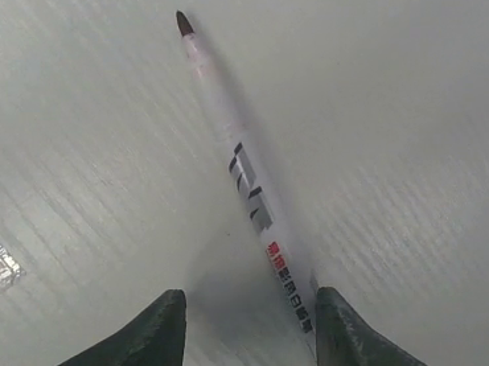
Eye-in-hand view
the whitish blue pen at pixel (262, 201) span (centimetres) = 9
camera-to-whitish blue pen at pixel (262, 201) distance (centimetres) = 15
